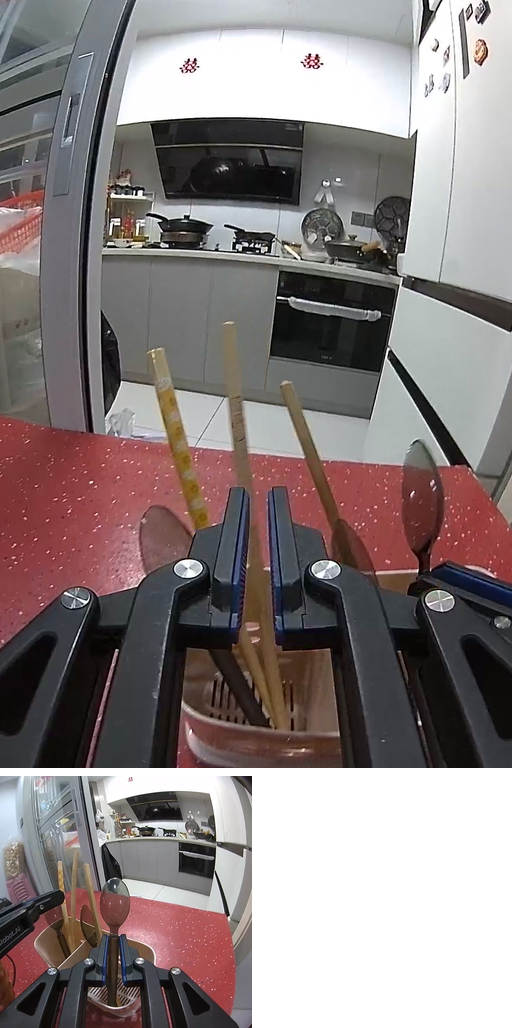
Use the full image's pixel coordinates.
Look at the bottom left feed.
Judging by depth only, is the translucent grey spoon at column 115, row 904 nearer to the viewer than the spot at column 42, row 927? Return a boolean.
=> true
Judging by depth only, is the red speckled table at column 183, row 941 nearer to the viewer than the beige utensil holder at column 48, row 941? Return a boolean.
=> false
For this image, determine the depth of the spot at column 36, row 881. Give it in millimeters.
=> around 1078 mm
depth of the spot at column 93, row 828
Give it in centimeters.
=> around 46.0 cm
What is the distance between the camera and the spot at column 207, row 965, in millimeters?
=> around 192 mm
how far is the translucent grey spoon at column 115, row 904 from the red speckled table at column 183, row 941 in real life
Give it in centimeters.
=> around 23.5 cm
